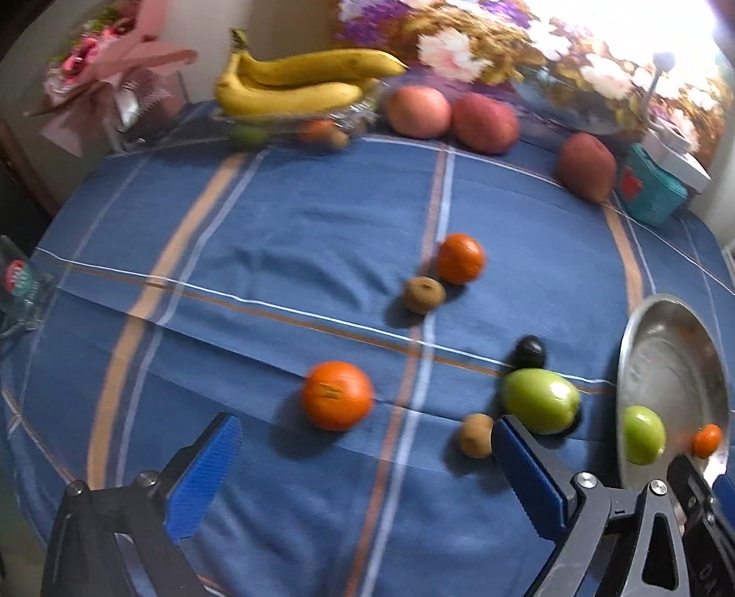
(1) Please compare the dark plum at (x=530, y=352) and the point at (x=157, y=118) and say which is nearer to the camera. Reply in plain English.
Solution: The dark plum at (x=530, y=352) is nearer.
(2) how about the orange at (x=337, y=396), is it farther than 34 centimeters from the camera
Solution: nope
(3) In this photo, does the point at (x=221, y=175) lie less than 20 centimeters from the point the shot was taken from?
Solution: nope
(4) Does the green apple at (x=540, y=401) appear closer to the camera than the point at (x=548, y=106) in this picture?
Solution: yep
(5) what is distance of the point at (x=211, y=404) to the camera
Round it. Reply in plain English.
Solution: It's 17 centimeters away.
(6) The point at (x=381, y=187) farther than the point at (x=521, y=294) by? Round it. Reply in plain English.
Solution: About 5 centimeters.
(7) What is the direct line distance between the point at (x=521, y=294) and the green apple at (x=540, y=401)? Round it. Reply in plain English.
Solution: Looks like 10 centimeters.
